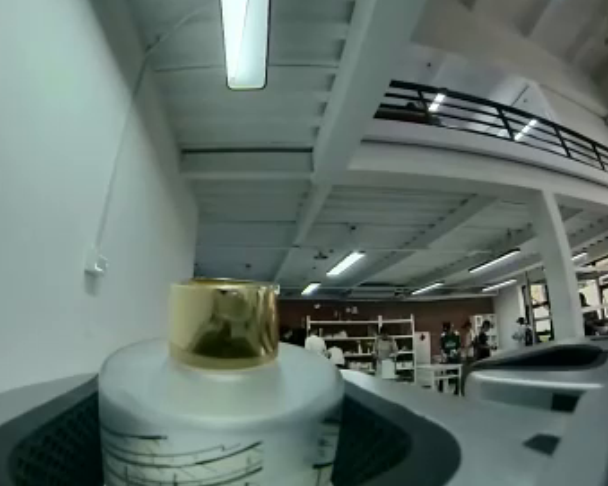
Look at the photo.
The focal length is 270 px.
* **camera proximity the point at (58, 18) vs the point at (409, 347):** The point at (58, 18).
* **depth to the point at (137, 110):** 3.6 ft.
* **estimated depth of the point at (250, 237):** 13.0 ft.
* **the point at (194, 52) depth value:** 4.1 ft.
* **the point at (422, 42) camera depth:** 11.3 ft.
* **the point at (189, 185) depth from viewpoint:** 7.9 ft.
